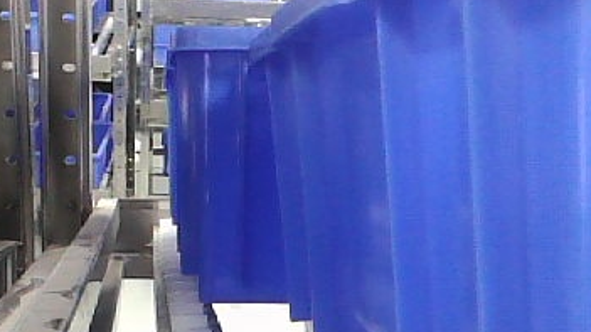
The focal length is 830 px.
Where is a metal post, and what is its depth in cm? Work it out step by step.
Location: (74, 167)
Opposite edges: (40, 65), (89, 65)
Size in the image = 89 − 40 = 49 px
Real size ≈ 5.2 cm
Depth = focal length × real size ÷ size in the image = 830 × 5.2 ÷ 49 = 88.1 cm
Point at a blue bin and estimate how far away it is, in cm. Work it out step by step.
Location: (224, 162)
Opposite edges: (210, 27), (234, 300)
Size in the image = √((234 − 210)² + (300 − 27)²) = 274 px
Real size ≈ 16.9 cm
Depth = focal length × real size ÷ size in the image = 830 × 16.9 ÷ 274 = 51.2 cm
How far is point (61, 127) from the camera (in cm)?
90.2
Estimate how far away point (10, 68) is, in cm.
82.1
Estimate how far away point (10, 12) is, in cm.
81.7
